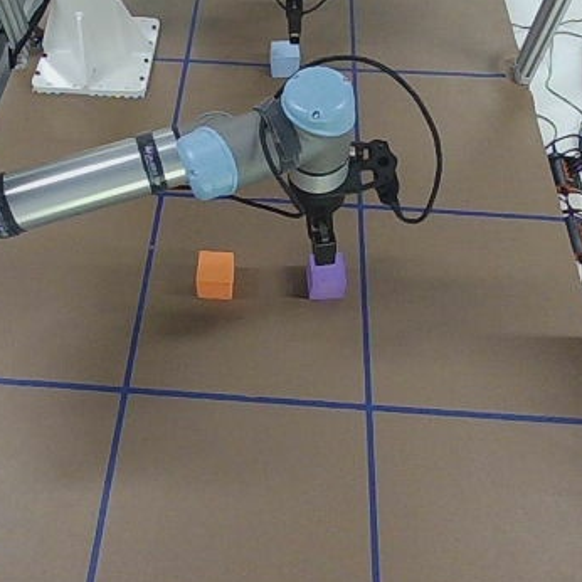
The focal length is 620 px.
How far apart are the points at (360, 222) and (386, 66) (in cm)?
47.0
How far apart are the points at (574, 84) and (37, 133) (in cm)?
131.6
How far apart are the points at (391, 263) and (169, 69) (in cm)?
69.6
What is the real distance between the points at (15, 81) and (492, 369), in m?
1.16
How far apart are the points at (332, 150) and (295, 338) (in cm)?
47.8
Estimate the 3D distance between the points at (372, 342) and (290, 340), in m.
0.14
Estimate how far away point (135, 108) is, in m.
1.38
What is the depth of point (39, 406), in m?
1.00
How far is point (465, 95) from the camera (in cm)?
141.0
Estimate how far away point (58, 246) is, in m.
1.18
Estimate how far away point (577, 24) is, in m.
1.72
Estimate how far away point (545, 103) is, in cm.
154.1
